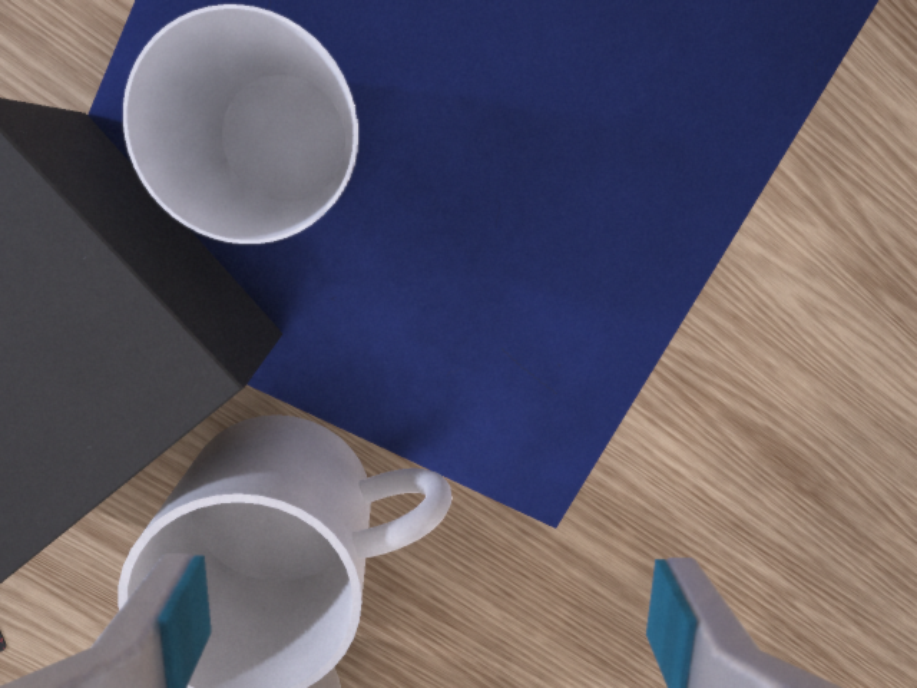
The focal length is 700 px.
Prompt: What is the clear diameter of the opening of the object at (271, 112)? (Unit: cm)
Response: 6.3

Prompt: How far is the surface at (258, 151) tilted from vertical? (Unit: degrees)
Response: 90

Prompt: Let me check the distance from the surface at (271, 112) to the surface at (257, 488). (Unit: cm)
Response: 14.1

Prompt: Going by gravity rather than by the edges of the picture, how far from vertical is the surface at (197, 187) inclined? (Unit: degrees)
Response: 6

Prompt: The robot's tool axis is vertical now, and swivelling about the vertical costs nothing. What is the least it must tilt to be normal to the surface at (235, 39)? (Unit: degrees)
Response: 84

